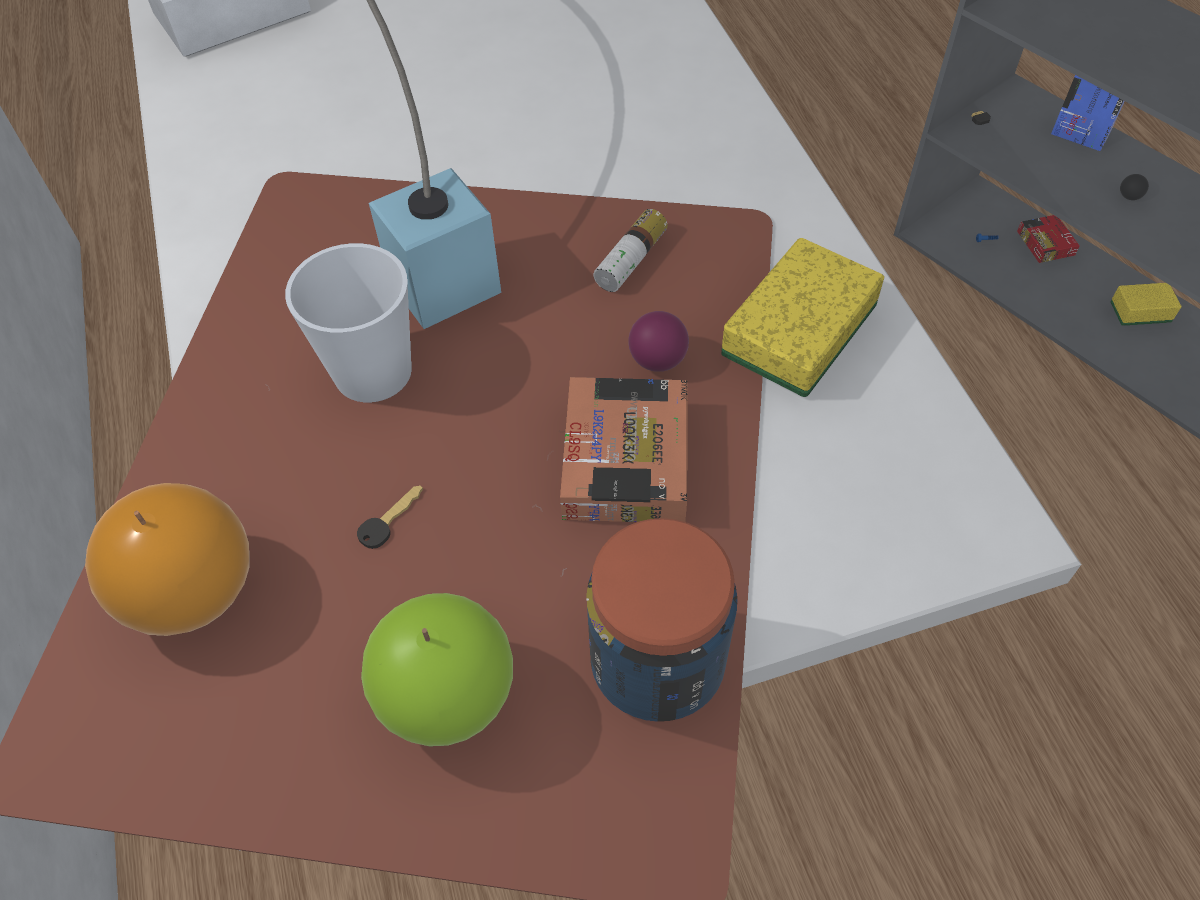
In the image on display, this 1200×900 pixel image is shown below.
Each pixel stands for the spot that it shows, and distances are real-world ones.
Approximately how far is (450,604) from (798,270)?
341 mm

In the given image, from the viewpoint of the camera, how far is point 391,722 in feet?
1.715

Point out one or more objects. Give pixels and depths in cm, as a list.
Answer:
- jar (660, 618): 49.4 cm
- cup (352, 301): 69.1 cm

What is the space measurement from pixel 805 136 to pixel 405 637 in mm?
1804

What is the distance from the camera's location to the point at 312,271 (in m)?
0.660

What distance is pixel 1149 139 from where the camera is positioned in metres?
2.072

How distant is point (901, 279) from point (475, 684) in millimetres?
1537

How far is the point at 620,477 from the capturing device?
62.5 centimetres

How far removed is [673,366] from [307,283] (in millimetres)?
238

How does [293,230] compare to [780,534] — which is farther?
[293,230]

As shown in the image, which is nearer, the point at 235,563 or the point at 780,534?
the point at 235,563

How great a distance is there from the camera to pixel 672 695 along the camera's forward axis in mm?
532

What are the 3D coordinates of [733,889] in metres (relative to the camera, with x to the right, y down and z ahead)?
(0.164, 0.540, 1.295)

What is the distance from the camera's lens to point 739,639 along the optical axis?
0.593m

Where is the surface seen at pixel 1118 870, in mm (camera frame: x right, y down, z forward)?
(639, 518, 1299)

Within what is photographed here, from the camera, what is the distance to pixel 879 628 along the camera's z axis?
0.600m

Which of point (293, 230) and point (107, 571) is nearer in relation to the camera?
point (107, 571)

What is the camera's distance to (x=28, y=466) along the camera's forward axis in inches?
55.23
